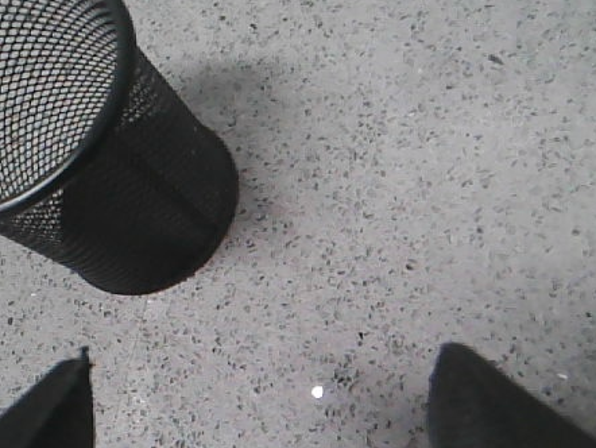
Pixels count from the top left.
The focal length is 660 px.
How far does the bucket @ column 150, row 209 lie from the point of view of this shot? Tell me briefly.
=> Roughly 8.6 inches from the viewpoint.
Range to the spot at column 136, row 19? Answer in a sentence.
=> I'd estimate 12.6 inches.
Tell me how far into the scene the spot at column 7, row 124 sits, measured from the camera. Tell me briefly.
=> Roughly 9.8 inches.
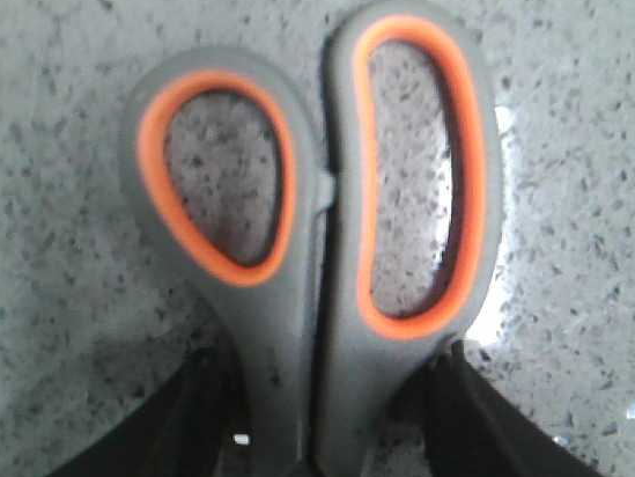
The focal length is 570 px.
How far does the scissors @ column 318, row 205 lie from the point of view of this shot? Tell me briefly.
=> Roughly 4.7 inches from the viewpoint.
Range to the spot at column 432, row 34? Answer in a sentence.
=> I'd estimate 4.6 inches.
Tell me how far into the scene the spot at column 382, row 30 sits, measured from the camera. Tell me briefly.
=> Roughly 4.6 inches.
